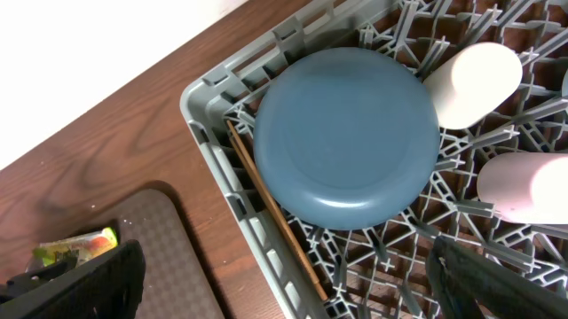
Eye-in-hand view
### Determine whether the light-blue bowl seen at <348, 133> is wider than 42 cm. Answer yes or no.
no

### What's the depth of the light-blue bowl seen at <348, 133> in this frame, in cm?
27.1 cm

